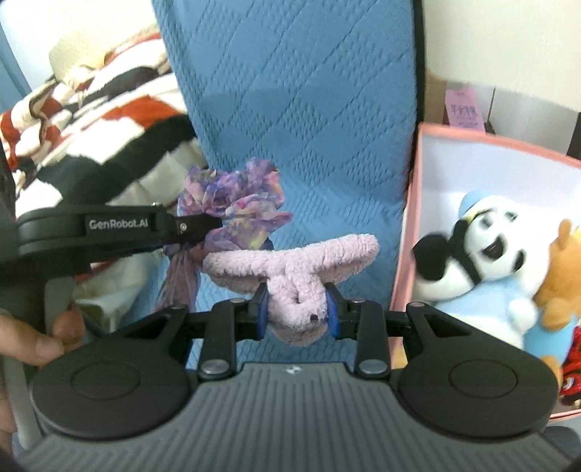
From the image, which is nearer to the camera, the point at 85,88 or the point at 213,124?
the point at 213,124

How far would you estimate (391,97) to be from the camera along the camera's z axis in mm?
268

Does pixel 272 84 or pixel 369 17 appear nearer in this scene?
pixel 369 17

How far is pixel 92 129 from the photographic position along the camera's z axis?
1.432 ft

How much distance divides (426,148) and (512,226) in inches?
7.41

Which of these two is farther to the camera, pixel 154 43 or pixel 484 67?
pixel 154 43

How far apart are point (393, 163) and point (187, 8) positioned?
35.7 cm

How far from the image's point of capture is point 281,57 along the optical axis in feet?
0.93

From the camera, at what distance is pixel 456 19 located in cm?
20.5

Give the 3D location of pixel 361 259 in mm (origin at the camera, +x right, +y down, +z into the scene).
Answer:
(38, 20, 147)

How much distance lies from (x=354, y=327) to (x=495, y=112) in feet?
1.21

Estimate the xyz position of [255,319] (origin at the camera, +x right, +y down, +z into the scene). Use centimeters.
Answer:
(-1.4, 3.4, 9.0)

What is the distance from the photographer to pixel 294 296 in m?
0.12

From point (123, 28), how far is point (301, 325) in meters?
1.40

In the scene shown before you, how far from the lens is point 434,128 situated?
298mm

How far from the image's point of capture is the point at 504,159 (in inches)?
10.98

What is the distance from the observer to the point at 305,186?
0.43 m

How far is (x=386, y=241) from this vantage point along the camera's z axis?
34.3cm

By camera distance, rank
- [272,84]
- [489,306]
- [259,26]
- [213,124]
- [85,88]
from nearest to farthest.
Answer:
1. [489,306]
2. [259,26]
3. [272,84]
4. [213,124]
5. [85,88]

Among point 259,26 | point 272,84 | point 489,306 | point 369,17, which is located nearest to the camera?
point 489,306

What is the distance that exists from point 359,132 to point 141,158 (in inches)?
13.16

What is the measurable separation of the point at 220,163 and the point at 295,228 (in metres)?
0.19

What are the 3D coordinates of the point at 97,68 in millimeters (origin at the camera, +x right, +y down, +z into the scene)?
(-914, -721, 847)
